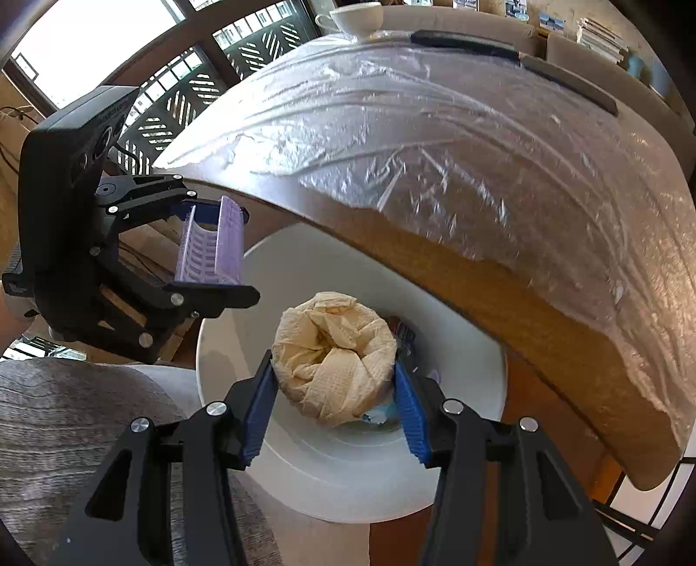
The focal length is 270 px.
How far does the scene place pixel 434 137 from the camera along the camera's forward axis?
0.523 ft

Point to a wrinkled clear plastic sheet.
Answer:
(435, 130)

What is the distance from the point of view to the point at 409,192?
14.8cm

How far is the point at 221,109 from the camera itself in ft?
0.982

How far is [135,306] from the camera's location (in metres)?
0.111

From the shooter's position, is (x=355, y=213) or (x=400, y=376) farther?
(x=355, y=213)

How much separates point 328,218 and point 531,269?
0.393ft

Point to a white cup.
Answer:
(357,17)

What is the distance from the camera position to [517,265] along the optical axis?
0.373 ft

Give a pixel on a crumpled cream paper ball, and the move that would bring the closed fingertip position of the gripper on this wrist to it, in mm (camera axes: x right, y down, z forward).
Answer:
(335, 370), offset (-2, -7, -30)

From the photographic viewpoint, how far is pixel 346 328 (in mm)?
109

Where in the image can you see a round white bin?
[304,469]

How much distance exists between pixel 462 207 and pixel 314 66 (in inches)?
12.70

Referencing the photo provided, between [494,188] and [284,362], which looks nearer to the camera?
[284,362]

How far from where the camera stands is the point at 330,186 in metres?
0.167

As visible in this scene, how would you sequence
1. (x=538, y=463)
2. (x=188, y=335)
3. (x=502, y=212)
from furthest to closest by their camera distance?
(x=188, y=335)
(x=502, y=212)
(x=538, y=463)

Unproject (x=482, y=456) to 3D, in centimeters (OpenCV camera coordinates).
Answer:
(3.8, 4.3, 5.4)

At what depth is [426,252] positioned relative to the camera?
132 millimetres

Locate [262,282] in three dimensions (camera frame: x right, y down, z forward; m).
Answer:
(-0.083, -0.011, 0.285)

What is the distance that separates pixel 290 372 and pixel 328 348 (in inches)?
0.78

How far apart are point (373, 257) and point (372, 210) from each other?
0.031 metres
